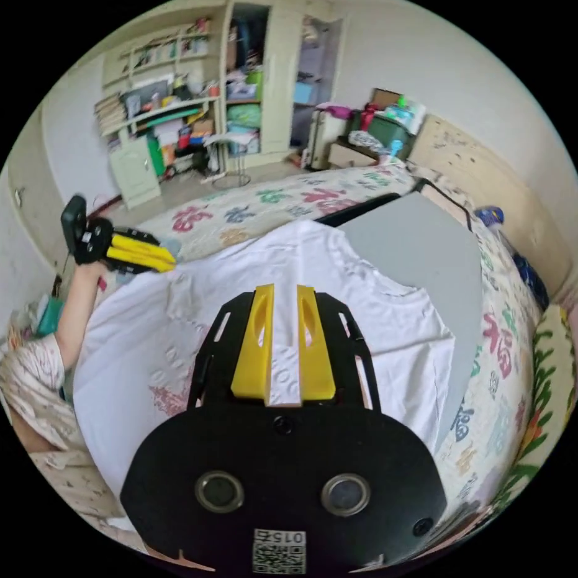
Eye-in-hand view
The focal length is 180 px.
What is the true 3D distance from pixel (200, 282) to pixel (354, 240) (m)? ~0.432 meters
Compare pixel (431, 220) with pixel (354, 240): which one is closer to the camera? Pixel (354, 240) is nearer the lens.
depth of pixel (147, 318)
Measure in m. Pixel (147, 318) sits about 0.302 meters away.
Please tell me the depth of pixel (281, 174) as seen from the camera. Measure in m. Roughly 2.144 meters from the viewpoint.
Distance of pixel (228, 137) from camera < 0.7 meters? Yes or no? no
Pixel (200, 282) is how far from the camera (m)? I'd estimate 0.356 meters.
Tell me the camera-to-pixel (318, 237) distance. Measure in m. 0.470 meters or so.
